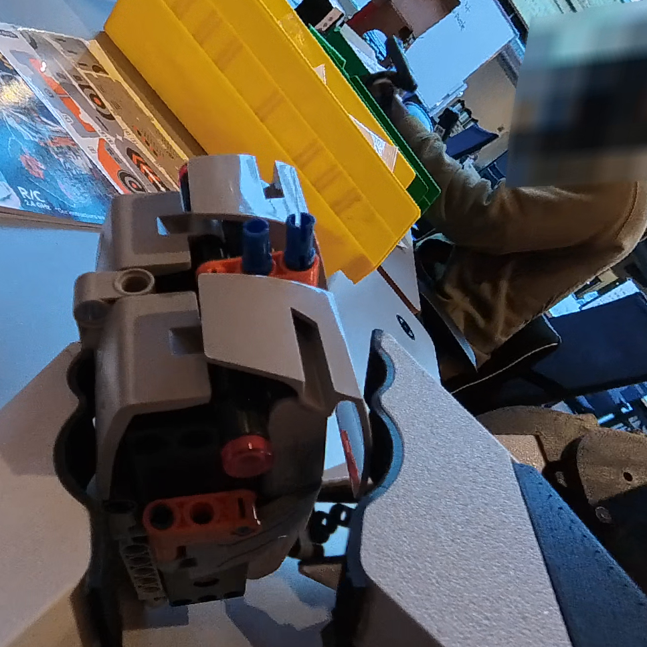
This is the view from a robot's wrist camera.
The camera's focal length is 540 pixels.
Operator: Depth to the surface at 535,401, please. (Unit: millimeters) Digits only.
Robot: 1267
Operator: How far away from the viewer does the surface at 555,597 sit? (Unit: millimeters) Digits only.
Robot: 71
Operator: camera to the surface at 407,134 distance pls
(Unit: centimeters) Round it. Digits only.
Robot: 112
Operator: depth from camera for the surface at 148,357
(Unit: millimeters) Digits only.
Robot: 82
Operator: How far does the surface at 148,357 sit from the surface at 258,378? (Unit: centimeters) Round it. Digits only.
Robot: 2
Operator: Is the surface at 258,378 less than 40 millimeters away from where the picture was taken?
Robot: No.
